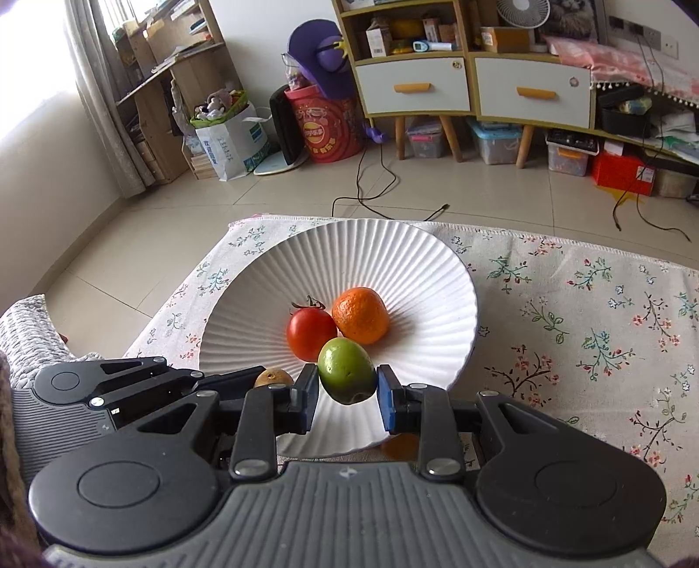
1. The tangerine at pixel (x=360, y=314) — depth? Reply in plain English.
The tangerine at pixel (x=360, y=314) lies at roughly 0.218 meters from the camera.
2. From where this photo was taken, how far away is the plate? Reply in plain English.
Looking through the camera, the plate is about 0.238 meters away.
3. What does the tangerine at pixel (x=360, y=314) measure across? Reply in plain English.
The real-world width of the tangerine at pixel (x=360, y=314) is close to 0.036 meters.
